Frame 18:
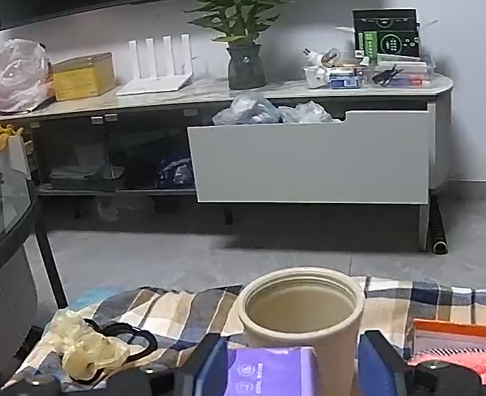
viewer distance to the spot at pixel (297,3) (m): 1.56
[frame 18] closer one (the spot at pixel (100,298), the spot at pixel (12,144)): spot at pixel (100,298)
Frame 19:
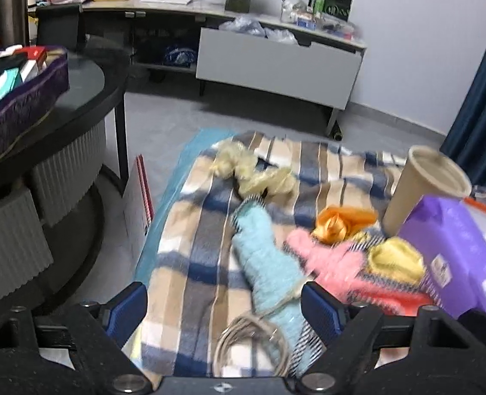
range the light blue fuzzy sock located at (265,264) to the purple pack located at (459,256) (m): 0.17
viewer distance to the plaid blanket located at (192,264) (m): 0.28
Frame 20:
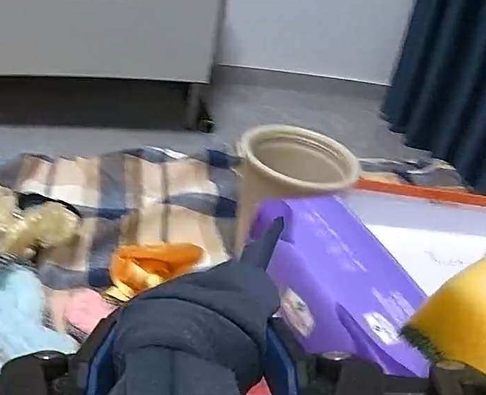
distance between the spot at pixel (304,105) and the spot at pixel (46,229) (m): 1.51
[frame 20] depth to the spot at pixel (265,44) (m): 1.77
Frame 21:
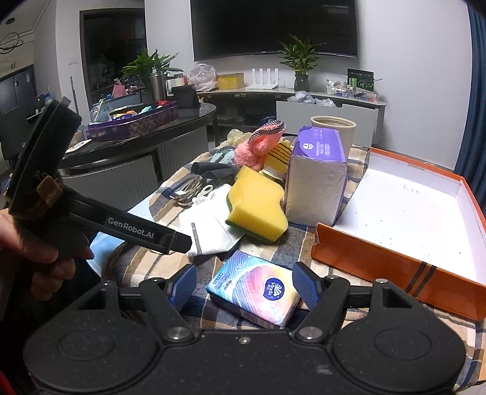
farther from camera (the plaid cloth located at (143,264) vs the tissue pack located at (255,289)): plaid cloth
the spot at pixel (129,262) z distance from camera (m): 0.26
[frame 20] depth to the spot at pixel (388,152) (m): 1.60
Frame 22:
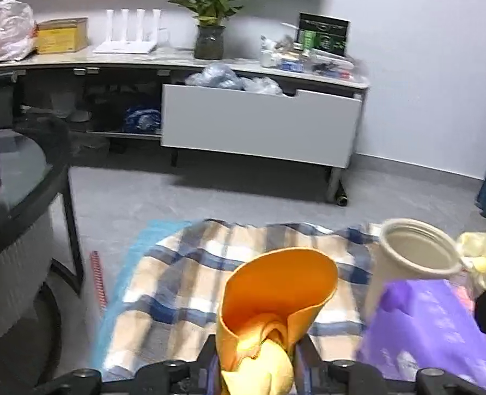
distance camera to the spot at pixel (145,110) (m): 1.39
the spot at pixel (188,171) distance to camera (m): 1.57
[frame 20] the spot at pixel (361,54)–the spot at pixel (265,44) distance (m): 0.37
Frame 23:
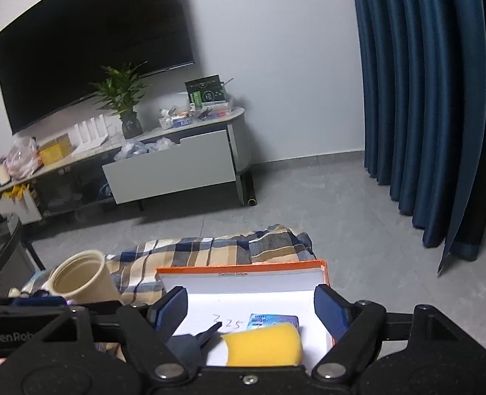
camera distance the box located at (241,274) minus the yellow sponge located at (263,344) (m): 0.13
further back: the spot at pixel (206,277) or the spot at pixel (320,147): spot at pixel (320,147)
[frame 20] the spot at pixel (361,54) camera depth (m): 1.84
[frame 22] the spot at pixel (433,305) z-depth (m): 0.29
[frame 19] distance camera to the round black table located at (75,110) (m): 0.38
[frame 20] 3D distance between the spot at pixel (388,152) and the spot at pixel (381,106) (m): 0.39
